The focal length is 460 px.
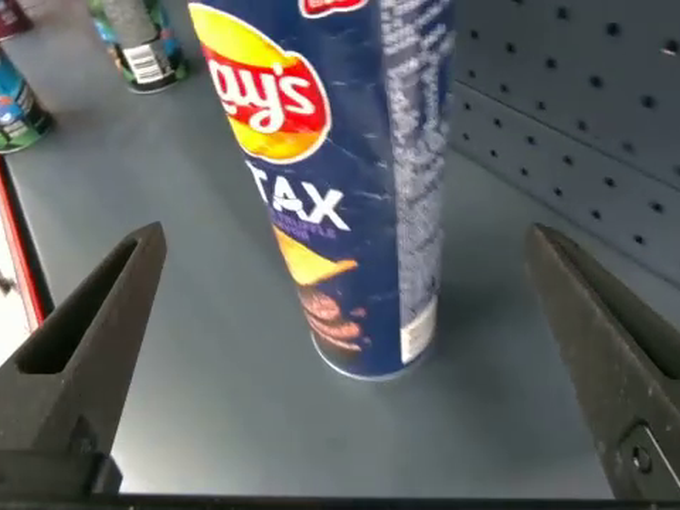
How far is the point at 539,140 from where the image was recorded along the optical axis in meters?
0.278

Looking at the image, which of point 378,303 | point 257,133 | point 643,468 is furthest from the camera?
point 378,303

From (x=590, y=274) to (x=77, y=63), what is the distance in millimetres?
592

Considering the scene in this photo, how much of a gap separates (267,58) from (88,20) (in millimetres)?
637

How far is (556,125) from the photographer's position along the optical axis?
0.263m

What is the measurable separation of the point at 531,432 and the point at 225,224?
22.2 centimetres

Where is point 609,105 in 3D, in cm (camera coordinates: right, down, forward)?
(12.8, -7.1, 23.2)

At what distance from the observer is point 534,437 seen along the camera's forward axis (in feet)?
0.717

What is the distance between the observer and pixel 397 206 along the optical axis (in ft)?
0.480

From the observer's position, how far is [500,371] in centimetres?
23.9

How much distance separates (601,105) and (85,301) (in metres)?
0.242

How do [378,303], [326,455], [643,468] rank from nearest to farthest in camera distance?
[643,468] < [378,303] < [326,455]

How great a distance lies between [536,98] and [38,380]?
26.9 centimetres

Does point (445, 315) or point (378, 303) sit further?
point (445, 315)

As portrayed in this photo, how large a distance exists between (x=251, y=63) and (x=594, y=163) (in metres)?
0.209

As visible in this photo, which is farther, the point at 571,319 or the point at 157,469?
the point at 157,469

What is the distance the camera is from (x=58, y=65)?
20.58 inches

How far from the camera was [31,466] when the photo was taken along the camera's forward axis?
0.200 ft

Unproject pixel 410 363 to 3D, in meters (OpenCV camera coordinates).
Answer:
(0.035, 0.054, 0.236)

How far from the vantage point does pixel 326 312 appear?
0.655 feet

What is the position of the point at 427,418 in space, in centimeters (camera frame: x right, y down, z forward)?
(4.2, 7.8, 22.7)

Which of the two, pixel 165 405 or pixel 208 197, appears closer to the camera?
pixel 165 405

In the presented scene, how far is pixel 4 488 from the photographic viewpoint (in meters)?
0.058
